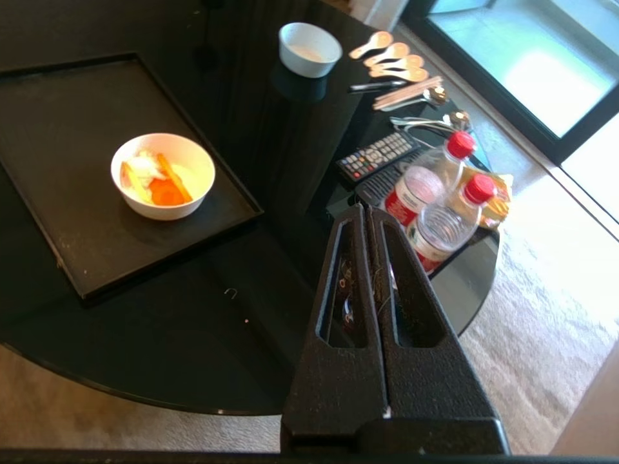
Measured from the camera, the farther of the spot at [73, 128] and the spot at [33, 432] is the spot at [33, 432].
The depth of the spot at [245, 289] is 51.4 cm.
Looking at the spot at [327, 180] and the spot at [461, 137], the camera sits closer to the spot at [461, 137].
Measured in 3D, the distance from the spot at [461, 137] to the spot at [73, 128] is 49.9 cm.
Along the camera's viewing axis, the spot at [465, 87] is 190.0 cm out.
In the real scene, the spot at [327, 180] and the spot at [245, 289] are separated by 23.9 cm, point to point.
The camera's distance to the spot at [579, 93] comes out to 170.8 cm.
